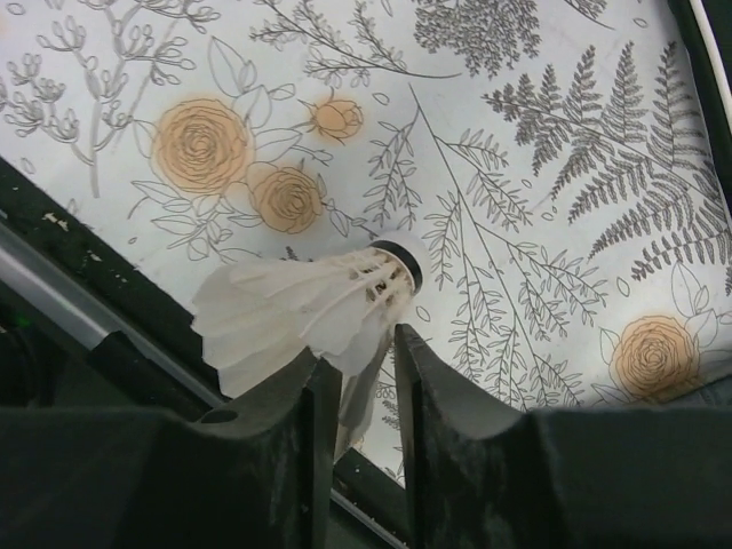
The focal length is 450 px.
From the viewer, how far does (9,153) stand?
176 mm

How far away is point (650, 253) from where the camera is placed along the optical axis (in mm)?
196

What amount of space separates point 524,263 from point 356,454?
108 mm

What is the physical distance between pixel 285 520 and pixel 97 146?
0.569 feet

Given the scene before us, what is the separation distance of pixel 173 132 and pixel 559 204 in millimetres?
165

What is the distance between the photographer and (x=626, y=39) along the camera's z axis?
194 mm

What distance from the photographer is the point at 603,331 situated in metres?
0.20

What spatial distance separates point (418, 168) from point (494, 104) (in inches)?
1.70

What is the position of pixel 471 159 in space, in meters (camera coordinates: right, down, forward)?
(0.043, -0.051, 0.189)

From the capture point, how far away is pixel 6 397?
159 millimetres

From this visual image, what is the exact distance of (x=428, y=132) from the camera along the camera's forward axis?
18.8 centimetres

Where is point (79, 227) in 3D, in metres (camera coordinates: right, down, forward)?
(-0.118, -0.021, 0.179)

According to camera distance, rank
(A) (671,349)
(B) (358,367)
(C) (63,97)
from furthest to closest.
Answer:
(A) (671,349) > (C) (63,97) > (B) (358,367)

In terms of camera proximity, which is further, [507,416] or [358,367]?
[358,367]

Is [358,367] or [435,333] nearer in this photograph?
[358,367]

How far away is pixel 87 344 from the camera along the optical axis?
7.05 inches

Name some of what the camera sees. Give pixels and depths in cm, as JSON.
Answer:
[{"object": "white shuttlecock", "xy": [303, 310], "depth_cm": 14.1}]

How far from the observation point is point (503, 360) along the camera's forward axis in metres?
0.19
